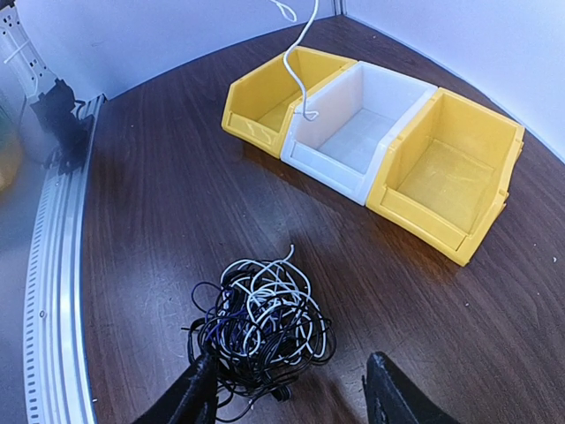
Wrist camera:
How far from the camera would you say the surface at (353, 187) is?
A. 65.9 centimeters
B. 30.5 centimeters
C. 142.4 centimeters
B
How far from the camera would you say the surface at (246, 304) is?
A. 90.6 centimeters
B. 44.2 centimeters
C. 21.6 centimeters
C
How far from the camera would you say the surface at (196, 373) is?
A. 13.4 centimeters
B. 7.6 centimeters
B
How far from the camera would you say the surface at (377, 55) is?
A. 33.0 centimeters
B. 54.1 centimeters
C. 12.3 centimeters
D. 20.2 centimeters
B
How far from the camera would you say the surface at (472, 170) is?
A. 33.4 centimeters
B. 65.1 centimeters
A
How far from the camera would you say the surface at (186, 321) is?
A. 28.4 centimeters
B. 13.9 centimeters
A
